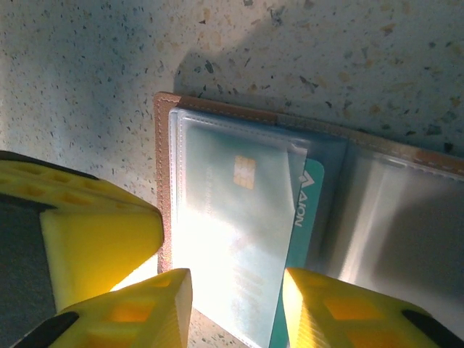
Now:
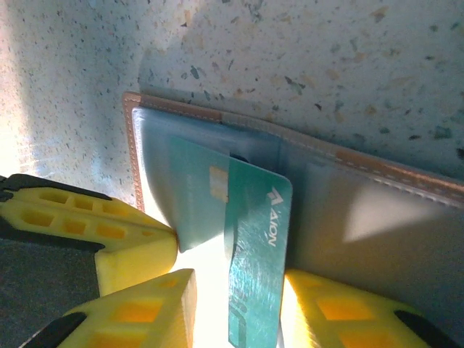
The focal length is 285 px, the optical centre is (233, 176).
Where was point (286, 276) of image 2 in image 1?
moved
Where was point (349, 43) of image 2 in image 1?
[360, 51]
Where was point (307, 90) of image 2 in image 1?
[320, 89]
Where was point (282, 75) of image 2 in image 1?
[297, 74]
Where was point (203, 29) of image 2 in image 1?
[222, 27]
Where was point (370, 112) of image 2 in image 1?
[375, 110]
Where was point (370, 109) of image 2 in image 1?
[374, 108]
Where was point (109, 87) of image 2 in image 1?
[110, 76]
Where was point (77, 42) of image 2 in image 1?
[78, 28]
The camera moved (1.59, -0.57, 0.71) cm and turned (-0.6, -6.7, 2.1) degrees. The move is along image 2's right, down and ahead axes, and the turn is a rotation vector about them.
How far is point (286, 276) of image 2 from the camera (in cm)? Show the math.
In image 1: it moved, so can't triangulate
Estimated depth ≈ 8.3 cm
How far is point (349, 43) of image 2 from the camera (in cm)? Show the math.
In image 1: (360, 51)
Lens distortion: small
Without the rotation = (360, 51) rotated by (0.6, 6.7, -2.1) degrees = (398, 34)
Parallax in x = 398 − 349 = 49 px
Pixels from centre = 398 − 233 = 165 px
Depth = (focal length × move right − pixels from centre × move ahead) / parallax = (285 × 1.59 − 165 × 0.71) / 49 = (453.15 − 117.15) / 49 = 336 / 49 = 6.9 cm
